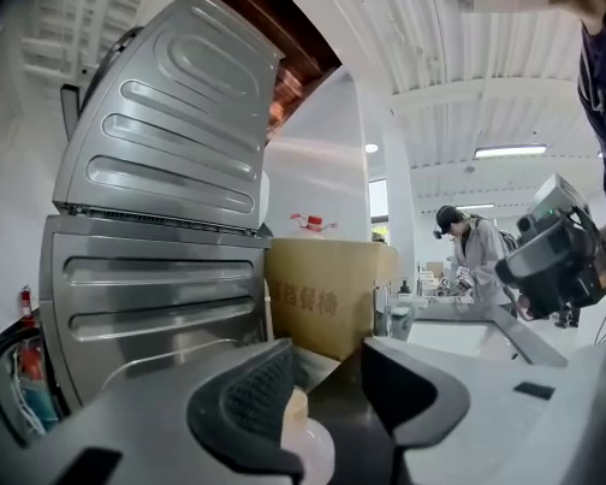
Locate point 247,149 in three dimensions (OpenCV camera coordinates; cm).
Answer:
(-16.5, -26.7, 49.7)

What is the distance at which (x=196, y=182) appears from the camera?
0.386 metres

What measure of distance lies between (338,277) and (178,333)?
482 millimetres

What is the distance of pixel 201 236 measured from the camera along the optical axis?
1.285 feet

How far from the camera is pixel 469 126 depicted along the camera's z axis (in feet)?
5.467

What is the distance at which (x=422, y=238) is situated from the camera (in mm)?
4735

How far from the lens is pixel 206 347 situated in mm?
365

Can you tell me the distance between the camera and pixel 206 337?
1.214ft

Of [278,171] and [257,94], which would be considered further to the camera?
[278,171]

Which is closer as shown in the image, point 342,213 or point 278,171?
point 342,213

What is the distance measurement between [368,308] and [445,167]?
12.282ft

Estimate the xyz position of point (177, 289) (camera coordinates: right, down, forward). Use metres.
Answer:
(-0.263, 0.093, 0.340)

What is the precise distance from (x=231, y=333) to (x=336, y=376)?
0.906 feet

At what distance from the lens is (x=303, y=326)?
67.4 centimetres

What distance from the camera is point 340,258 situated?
1.986 feet

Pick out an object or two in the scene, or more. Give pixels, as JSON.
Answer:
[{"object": "pale bottle", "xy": [309, 453]}]

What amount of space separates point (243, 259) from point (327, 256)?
0.952 feet

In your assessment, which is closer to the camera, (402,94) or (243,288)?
(243,288)
